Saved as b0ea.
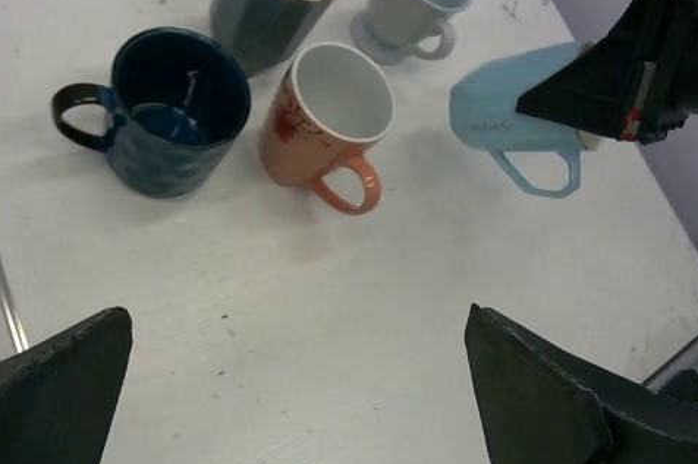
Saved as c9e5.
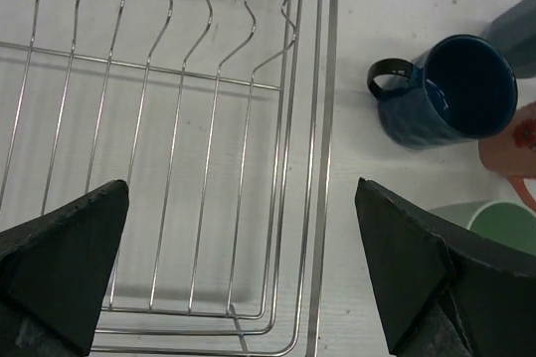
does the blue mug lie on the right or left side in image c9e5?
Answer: Right
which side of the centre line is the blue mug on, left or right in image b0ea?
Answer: Left
